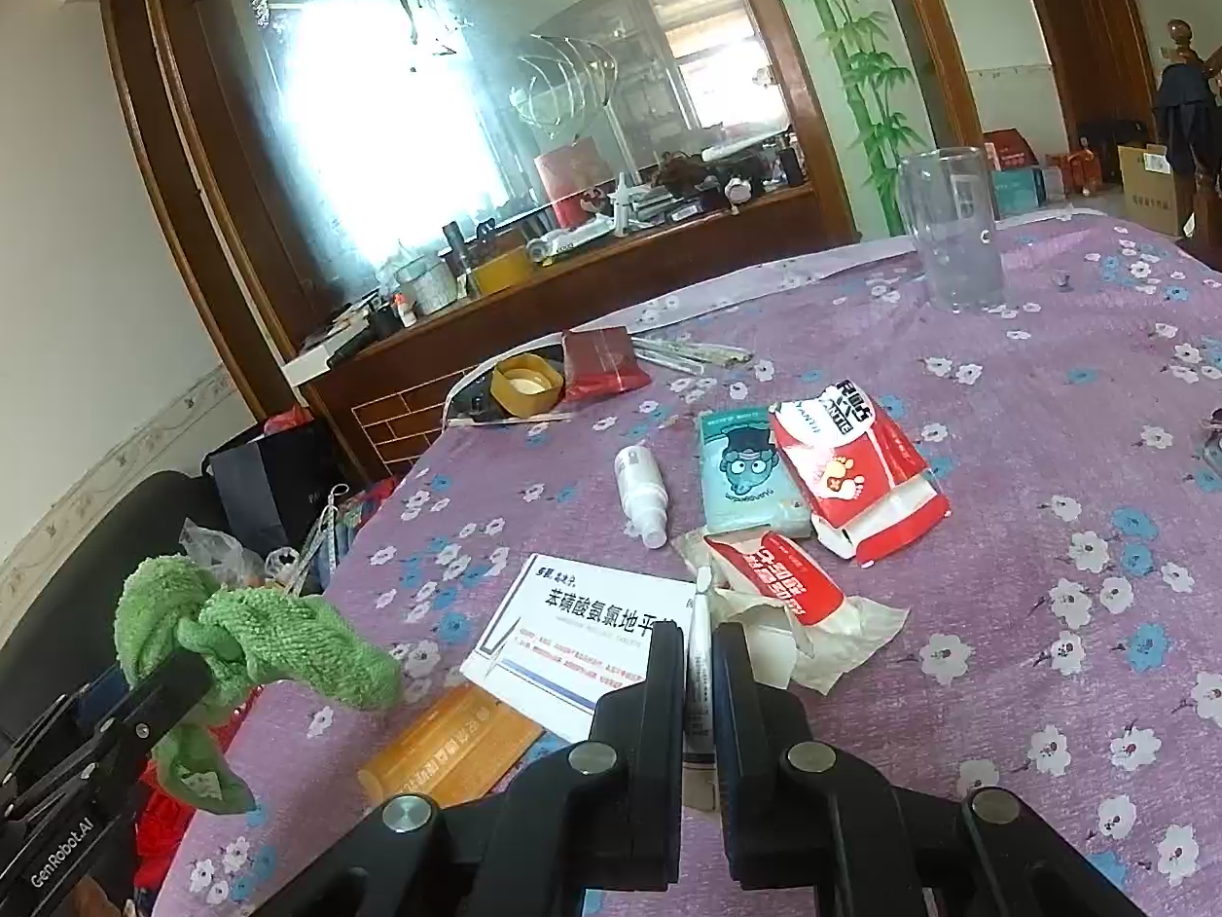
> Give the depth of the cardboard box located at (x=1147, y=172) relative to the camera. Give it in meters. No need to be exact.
2.20 m
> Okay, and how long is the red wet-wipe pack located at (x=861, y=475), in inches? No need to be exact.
3 in
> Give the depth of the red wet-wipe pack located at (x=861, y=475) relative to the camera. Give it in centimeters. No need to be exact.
29 cm
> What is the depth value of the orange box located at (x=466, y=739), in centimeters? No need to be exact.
25 cm
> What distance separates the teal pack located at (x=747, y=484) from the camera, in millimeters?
318 mm
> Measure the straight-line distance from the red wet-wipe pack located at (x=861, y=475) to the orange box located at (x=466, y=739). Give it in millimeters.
233 mm
